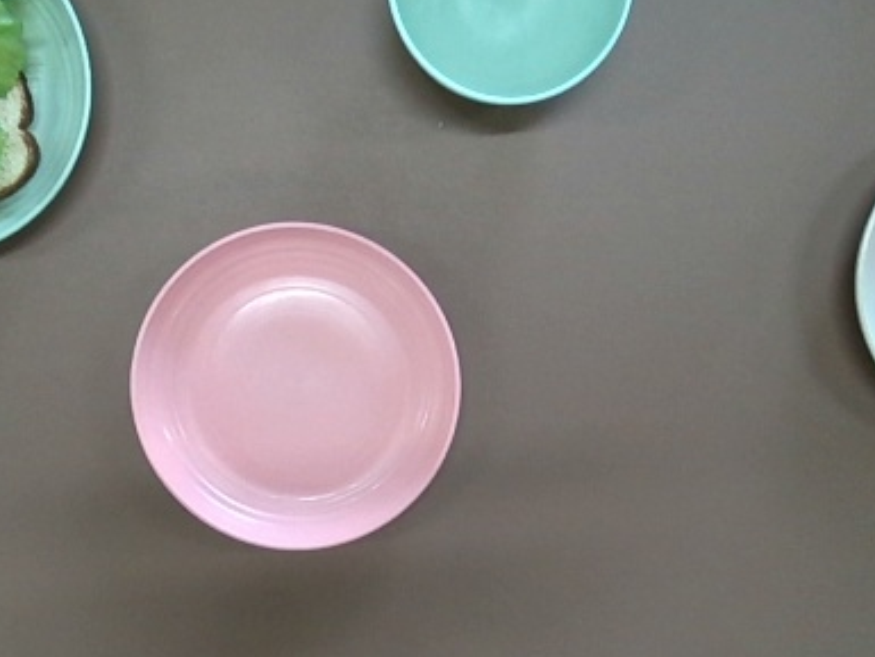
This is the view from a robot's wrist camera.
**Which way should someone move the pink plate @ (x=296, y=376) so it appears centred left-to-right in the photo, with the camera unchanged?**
Right.

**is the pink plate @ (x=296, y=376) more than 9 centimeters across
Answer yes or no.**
Yes.

